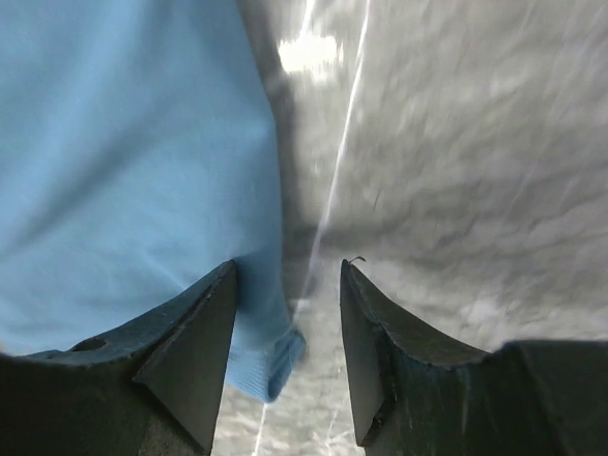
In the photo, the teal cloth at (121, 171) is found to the left of the gripper.
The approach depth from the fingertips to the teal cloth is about 0.03 m.
